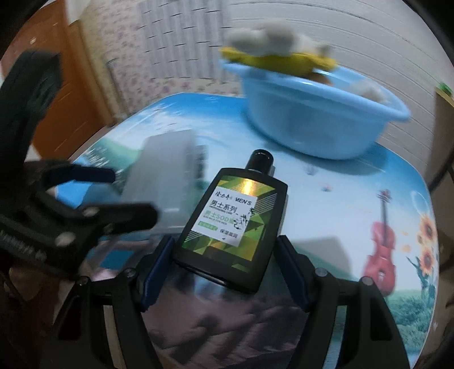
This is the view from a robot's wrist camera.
Jaw opening for the bottle (centimetres)? Tell me briefly.

roughly 5.6 cm

What is the distance between the camera and the bottle (centimetres)? Tell me briefly.

Looks like 10.1 cm.

